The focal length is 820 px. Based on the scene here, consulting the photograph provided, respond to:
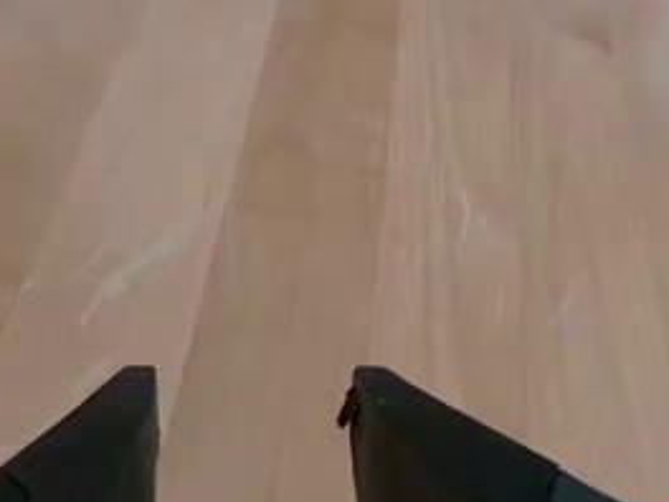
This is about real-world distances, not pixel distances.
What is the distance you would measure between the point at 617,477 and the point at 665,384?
4.1 cm

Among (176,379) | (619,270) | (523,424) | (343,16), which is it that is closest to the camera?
(176,379)

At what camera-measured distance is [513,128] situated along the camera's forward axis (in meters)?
0.318

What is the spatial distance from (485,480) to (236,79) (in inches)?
8.96

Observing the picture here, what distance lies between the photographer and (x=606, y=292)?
28.1 cm

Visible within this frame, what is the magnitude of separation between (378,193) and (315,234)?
3.1cm

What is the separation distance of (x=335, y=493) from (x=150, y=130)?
0.125 m

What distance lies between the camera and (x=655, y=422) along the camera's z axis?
0.254 metres

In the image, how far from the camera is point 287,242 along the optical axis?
0.248m

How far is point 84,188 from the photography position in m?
0.233

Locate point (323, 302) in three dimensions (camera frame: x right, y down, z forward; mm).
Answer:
(-4, 15, 238)

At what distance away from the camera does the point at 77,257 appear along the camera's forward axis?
0.219 metres

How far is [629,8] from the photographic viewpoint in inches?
15.75

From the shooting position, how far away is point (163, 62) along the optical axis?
0.910 feet

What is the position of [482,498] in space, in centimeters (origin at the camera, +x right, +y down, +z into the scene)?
(1.2, 2.1, 7.3)

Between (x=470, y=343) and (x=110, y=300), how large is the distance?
10.5 centimetres

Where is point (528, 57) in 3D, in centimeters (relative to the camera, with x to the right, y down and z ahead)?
(7.6, -7.8, 35.0)

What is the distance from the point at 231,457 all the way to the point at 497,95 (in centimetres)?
18.9

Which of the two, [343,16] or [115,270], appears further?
[343,16]

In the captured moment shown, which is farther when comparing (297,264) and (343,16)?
(343,16)

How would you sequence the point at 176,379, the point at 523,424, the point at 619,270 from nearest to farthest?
the point at 176,379
the point at 523,424
the point at 619,270

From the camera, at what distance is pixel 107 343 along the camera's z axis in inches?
8.12
